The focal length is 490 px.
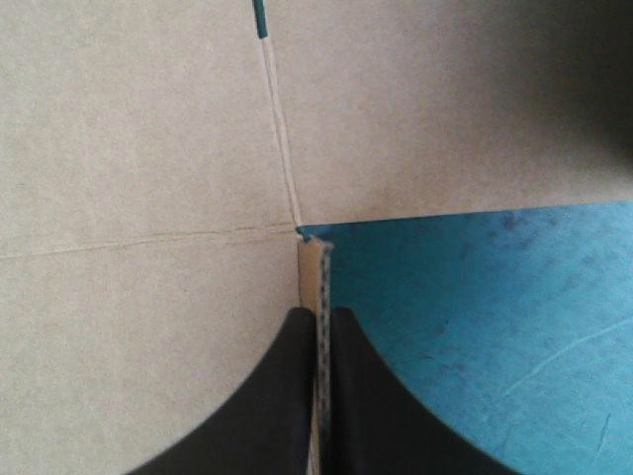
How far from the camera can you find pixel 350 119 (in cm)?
15.1

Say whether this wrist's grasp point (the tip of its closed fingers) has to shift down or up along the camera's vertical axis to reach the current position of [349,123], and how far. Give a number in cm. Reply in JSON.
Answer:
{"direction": "up", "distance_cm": 6.0}

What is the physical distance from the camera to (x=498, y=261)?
0.147 meters

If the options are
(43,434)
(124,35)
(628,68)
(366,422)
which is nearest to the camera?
(366,422)

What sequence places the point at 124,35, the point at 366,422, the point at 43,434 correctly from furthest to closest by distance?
the point at 43,434
the point at 124,35
the point at 366,422

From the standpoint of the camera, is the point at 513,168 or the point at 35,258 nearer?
the point at 513,168

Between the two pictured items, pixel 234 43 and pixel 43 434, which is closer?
pixel 234 43

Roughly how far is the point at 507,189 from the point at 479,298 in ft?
0.113

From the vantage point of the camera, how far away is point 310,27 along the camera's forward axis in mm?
149

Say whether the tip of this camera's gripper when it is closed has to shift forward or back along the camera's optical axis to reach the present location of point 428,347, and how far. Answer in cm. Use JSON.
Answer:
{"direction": "forward", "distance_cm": 3.5}

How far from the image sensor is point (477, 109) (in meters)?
0.141

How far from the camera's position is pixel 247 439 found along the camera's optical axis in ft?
0.220

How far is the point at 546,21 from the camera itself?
13.4 centimetres

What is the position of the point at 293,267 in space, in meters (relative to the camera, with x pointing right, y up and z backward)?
(-0.007, -0.018, -0.163)

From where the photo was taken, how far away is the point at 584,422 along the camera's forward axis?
14.8 centimetres

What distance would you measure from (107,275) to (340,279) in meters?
0.088

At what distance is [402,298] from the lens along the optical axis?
0.156m

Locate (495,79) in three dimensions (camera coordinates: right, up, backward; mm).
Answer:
(51, 38, -139)

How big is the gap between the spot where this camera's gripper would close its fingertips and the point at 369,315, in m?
0.041

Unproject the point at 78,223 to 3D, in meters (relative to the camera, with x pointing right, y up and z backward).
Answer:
(-0.087, -0.003, -0.181)

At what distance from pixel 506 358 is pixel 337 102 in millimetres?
94

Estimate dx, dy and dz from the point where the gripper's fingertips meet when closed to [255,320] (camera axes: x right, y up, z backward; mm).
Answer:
(-22, -5, -47)

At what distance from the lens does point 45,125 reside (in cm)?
17.8

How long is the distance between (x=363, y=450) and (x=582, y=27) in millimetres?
124

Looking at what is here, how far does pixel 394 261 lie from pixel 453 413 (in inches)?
2.07

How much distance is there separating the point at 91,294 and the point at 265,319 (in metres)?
0.069

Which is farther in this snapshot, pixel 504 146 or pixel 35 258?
pixel 35 258
